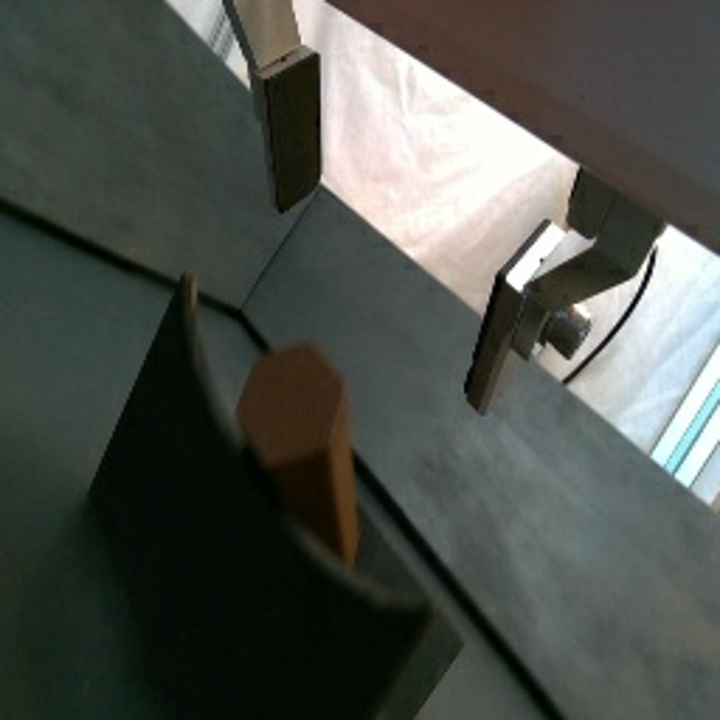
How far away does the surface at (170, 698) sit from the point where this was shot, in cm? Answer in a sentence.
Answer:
Measured from the camera, the surface at (170, 698) is 13.2 centimeters away.
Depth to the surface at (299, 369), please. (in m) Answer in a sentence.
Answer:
The estimated depth of the surface at (299, 369) from the camera is 0.132 meters.
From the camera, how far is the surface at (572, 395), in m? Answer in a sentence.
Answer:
In this image, the depth of the surface at (572, 395) is roughly 0.414 meters.
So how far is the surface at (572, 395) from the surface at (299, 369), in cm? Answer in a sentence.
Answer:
Taking depth into account, the surface at (572, 395) and the surface at (299, 369) are 36.0 centimeters apart.
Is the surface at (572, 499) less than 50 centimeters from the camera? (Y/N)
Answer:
Y.
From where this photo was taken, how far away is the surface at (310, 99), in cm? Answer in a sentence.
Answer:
From where the picture was taken, the surface at (310, 99) is about 14.5 centimeters away.
